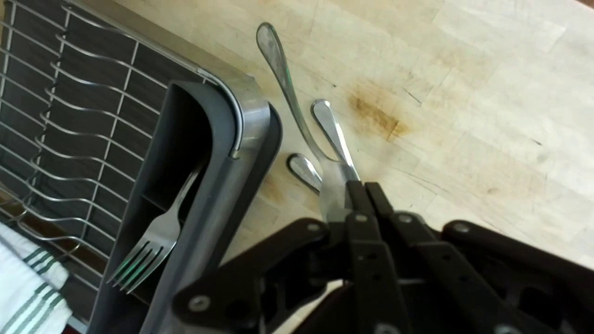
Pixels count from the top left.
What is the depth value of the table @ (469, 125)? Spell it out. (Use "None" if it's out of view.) thirty-four centimetres
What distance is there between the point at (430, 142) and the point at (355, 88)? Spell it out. ten centimetres
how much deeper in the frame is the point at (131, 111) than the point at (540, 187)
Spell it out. six centimetres
